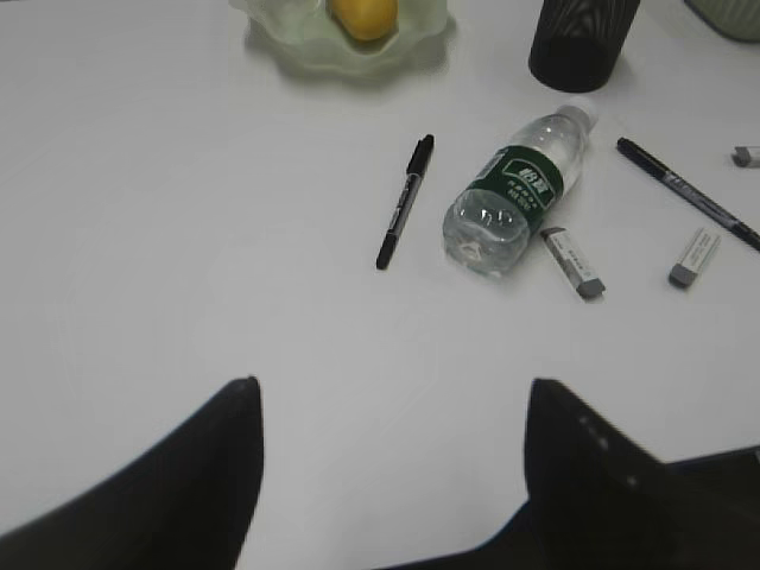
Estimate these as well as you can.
Side of the glossy black pen at pixel (418, 165) with respect to the end effector: left or right?

right

fingertips to the bottle, forward component along the approach axis only?

27.6 cm

Should you shift left or right to be lined up with the bottle?

right

How far should the end effector advance along its axis to be level with the glossy black pen at pixel (418, 165)?

36.7 cm

